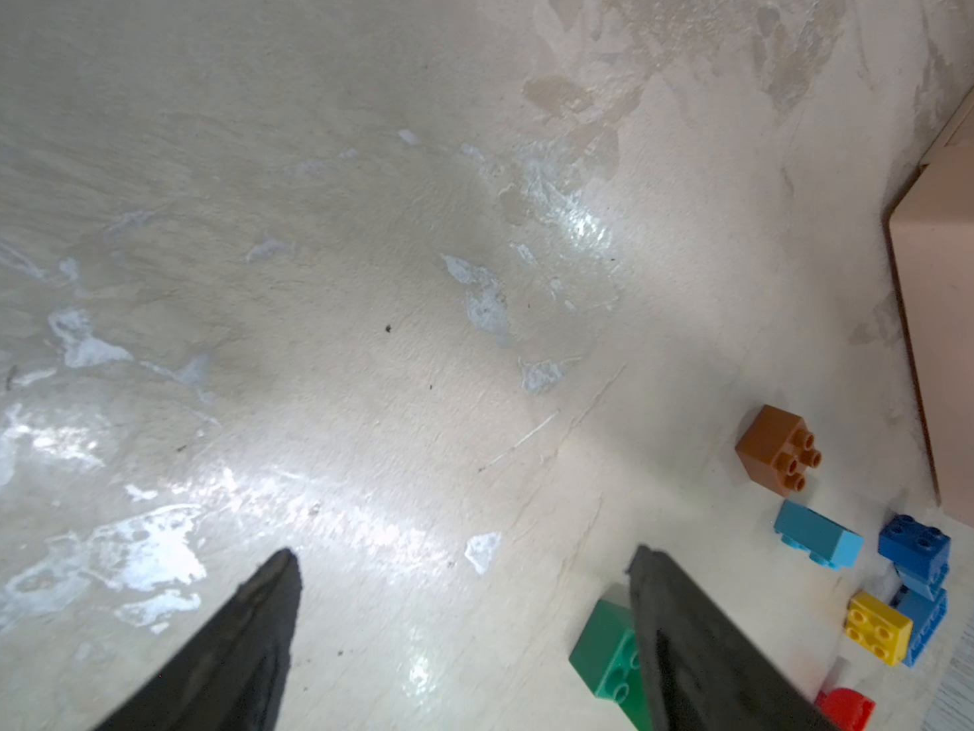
Cropping slivers off the image's upper edge, which object is lost sooner, the yellow brick at x=878, y=627 or the orange-brown brick at x=776, y=450? The orange-brown brick.
Which way does the orange-brown brick at x=776, y=450 travel if it's shoved outward, away from the photo's middle, right or left? Right.
If a scanner read this picture from top to bottom, which of the yellow brick at x=878, y=627 or the orange-brown brick at x=776, y=450 would get scanned first? The orange-brown brick.
Judging sizes from this photo as if everything were the same distance away, would you underestimate or overestimate the size of the yellow brick at x=878, y=627 relative to the orange-brown brick at x=776, y=450? Underestimate.
